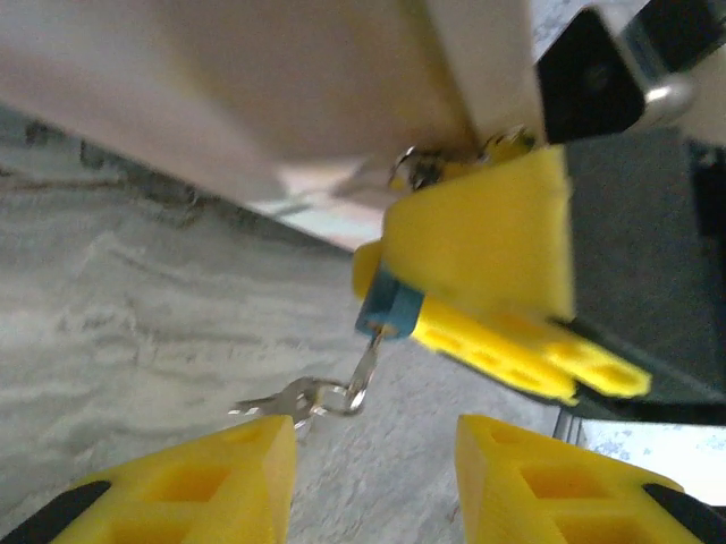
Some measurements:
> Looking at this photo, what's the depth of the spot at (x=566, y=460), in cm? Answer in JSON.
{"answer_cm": 7.1}
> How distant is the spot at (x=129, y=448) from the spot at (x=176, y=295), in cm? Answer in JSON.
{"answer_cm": 4.1}
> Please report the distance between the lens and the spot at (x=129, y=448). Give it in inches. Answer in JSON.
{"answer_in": 4.2}
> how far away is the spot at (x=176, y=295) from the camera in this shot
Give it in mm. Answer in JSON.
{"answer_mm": 126}
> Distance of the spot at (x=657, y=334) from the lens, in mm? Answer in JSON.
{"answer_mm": 71}
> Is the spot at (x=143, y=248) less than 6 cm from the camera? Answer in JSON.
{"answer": false}
